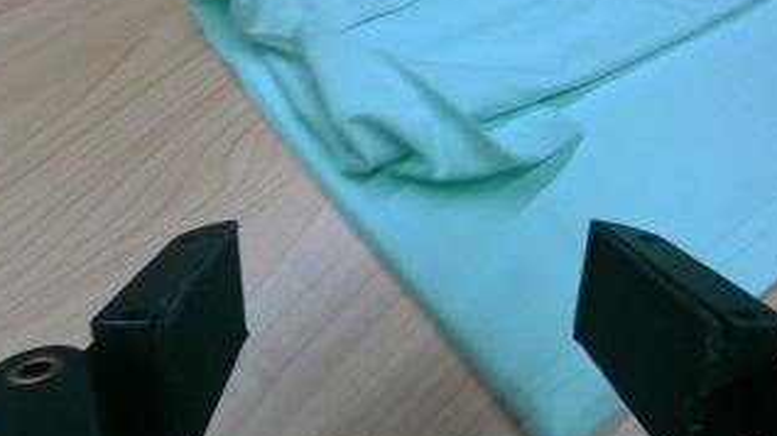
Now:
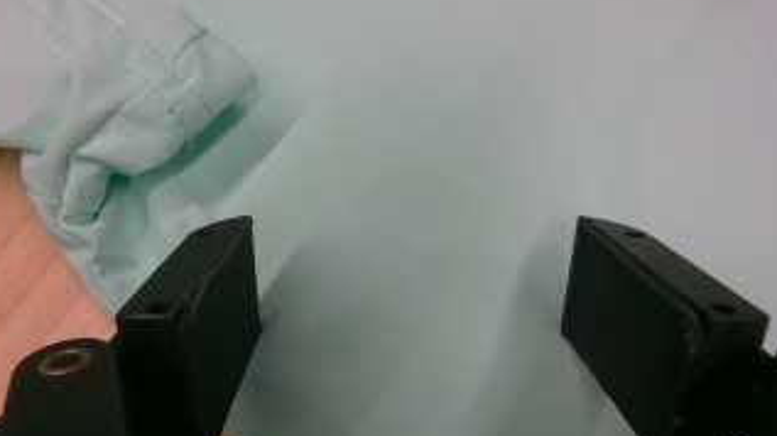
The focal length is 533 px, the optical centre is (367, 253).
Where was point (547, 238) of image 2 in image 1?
hidden
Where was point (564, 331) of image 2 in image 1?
on the gripper
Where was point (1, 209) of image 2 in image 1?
[335, 237]
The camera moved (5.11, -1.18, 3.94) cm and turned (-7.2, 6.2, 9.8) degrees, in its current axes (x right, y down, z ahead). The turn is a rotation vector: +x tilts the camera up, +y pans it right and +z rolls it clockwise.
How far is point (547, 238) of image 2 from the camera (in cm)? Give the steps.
Match in image 1: hidden, so can't triangulate
Depth by eye ≈ 10.1 cm
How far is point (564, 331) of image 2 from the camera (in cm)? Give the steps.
Match in image 1: it moves with the camera, so can't triangulate
Depth by eye ≈ 9.3 cm
